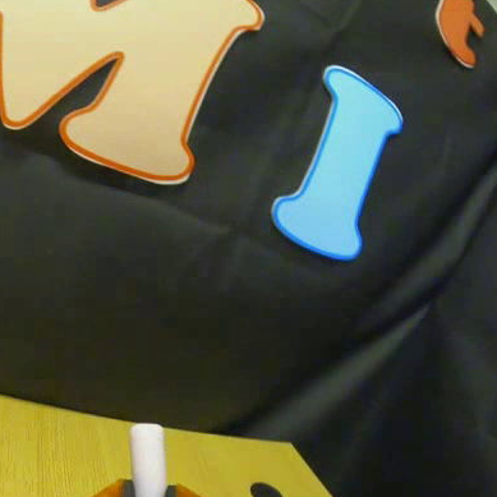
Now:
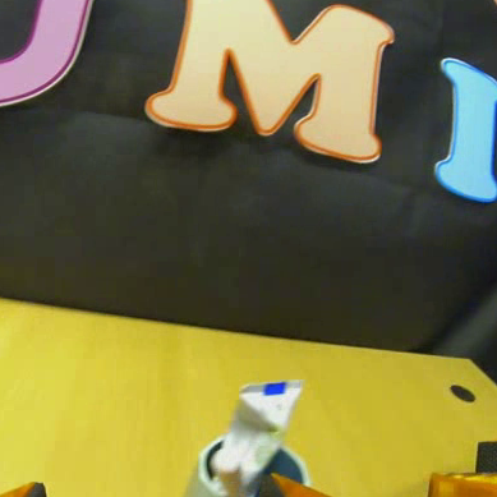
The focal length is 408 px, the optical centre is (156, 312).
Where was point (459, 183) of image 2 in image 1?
[304, 229]
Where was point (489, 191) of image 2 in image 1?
[348, 245]
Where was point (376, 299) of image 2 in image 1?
[157, 365]
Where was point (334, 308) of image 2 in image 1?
[95, 371]
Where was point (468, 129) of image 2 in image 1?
[336, 161]
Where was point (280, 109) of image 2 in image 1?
[44, 94]
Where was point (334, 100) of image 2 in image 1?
[134, 91]
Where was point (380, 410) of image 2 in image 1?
out of view
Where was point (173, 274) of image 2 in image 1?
out of view
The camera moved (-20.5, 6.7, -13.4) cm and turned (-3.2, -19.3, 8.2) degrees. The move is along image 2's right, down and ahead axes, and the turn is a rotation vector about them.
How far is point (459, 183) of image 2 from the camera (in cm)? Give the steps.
In image 1: (304, 229)
Lens distortion: too large to triangulate
Depth ≈ 54.5 cm
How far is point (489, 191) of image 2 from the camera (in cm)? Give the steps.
In image 1: (348, 245)
Lens distortion: too large to triangulate
Depth ≈ 54.6 cm
